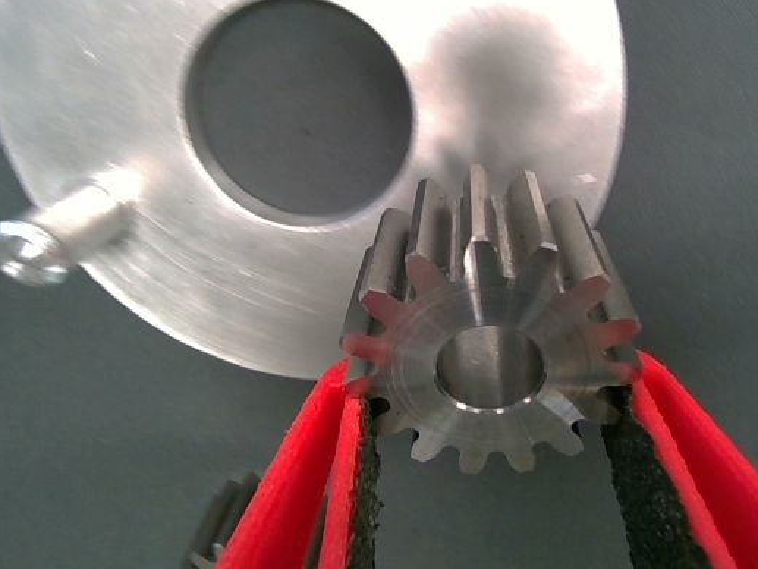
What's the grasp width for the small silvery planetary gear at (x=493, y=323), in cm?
4.0 cm
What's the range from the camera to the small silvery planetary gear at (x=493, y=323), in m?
0.077 m
